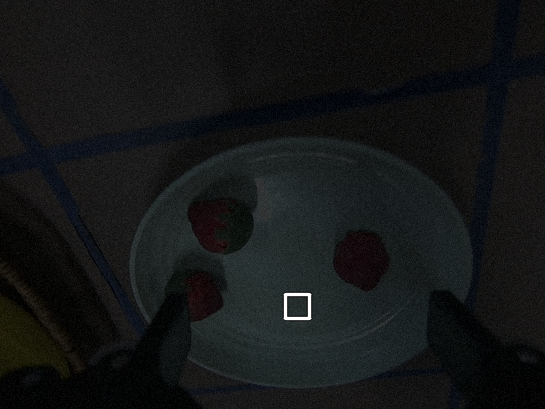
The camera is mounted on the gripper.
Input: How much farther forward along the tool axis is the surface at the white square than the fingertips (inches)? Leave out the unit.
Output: 4
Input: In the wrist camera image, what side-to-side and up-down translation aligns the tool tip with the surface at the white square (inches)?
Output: left by 0 and down by 2
